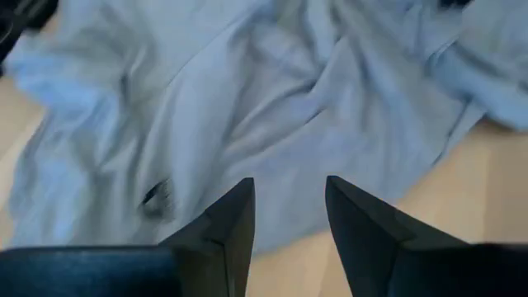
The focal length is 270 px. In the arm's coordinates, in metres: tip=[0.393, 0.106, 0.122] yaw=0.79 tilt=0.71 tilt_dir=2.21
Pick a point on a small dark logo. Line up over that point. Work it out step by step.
Small dark logo: at (155, 194)
Where the gripper would land: (255, 220)
Gap right in the picture ≈ -0.084 m
Gap up in the picture ≈ 0.019 m
Picture right, in the arm's axes = (cos(yaw), sin(yaw)) = (cos(0.79), sin(0.79)) = (0.704, 0.710)
Picture up, in the arm's axes = (-sin(yaw), cos(yaw)) = (-0.710, 0.704)
Move = gap right × picture right + gap up × picture up = -0.084 × (0.704, 0.710) + 0.019 × (-0.710, 0.704) = (-0.073, -0.046) m
Goal = tip + move = (0.393, 0.106) + (-0.073, -0.046) = (0.320, 0.060) m
Length of the move = √((-0.073)² + (-0.046)²) = 0.086 m
Lined up before the move (within 0.02 m)? 0.086 ≥ 0.02, so no
